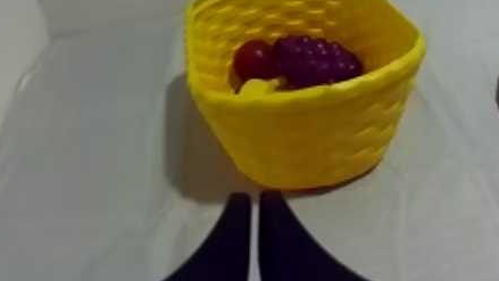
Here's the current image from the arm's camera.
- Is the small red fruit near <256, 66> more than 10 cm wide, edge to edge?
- no
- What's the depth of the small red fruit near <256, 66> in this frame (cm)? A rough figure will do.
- 47 cm
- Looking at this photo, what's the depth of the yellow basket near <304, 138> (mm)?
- 312 mm
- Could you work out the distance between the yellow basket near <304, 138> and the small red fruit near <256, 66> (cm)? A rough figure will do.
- 17 cm
